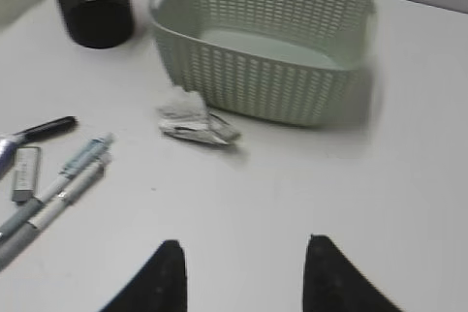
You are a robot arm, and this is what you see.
Camera view: the paper at pixel column 195, row 121 left or right of the gripper?
Left.

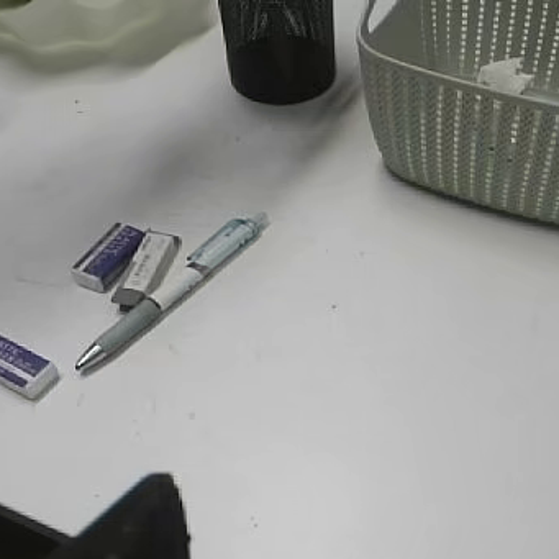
Camera view: the basket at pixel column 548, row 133 left or right of the gripper?
Right.

